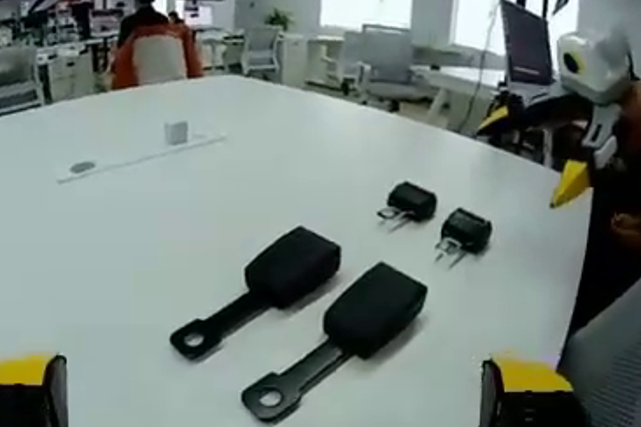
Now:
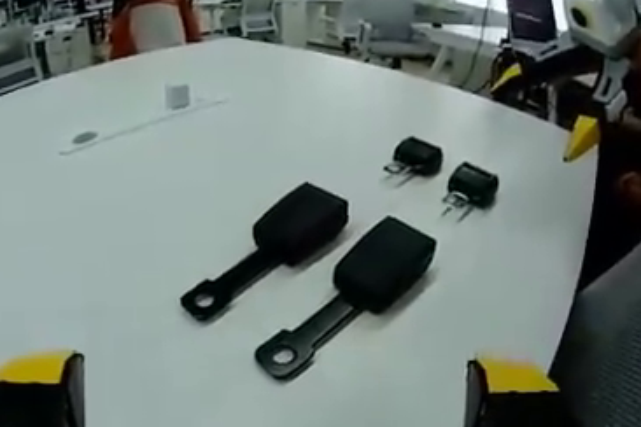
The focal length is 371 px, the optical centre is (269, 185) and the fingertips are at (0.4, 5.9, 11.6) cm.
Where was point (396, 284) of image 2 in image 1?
[386, 329]
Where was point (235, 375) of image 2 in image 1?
[221, 415]
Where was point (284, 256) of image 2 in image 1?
[275, 299]
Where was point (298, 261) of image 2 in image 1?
[289, 305]
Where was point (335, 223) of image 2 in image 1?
[327, 267]
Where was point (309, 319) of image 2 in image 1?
[297, 363]
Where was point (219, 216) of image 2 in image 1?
[212, 255]
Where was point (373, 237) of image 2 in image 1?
[365, 282]
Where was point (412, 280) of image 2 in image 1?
[402, 326]
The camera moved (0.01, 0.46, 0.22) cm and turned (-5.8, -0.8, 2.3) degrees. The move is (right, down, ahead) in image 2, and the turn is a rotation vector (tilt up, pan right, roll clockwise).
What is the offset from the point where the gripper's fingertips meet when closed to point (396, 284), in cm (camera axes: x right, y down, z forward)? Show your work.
In image 1: (386, 329)
Lens distortion: too large to triangulate
Depth ≈ 23.6 cm
Right of the camera ≈ 8.7 cm
Down from the camera ≈ 6.8 cm
Offset = (right, down, depth) − fingertips = (8.7, 6.8, 23.6) − (0.4, 5.9, 11.6) = (8.3, 0.9, 12.0) cm
Between the fingers? no
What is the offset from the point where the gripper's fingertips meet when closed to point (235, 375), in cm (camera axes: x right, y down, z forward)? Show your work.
In image 1: (221, 415)
Lens distortion: too large to triangulate
Depth ≈ 20.4 cm
Right of the camera ≈ -2.1 cm
Down from the camera ≈ 11.6 cm
Offset = (right, down, depth) − fingertips = (-2.1, 11.6, 20.4) − (0.4, 5.9, 11.6) = (-2.5, 5.7, 8.8) cm
Between the fingers? no
